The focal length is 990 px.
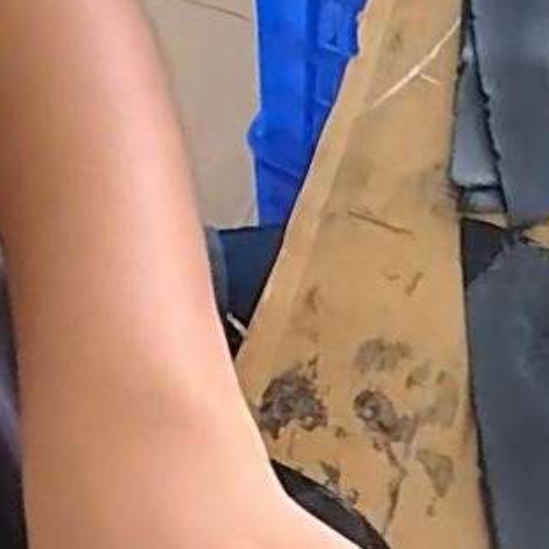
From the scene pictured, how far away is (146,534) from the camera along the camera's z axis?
201 mm

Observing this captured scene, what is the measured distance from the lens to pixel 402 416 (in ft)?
0.914

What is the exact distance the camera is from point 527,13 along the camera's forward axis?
334mm

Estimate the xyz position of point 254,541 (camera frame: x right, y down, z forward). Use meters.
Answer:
(-0.004, 0.054, 0.203)

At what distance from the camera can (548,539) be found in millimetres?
261

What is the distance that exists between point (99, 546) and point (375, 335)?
0.371 feet

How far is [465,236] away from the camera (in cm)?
30.4

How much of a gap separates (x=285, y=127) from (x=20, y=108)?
0.480 metres

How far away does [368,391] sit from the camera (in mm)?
281

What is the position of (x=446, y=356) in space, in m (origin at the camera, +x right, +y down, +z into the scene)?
(0.050, 0.024, 0.286)

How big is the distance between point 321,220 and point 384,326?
0.040m

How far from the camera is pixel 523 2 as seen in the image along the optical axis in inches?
13.25

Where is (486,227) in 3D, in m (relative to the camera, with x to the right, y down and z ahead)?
(0.065, -0.014, 0.303)

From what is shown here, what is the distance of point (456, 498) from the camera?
0.880 ft

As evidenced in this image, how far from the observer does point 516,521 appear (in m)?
0.262
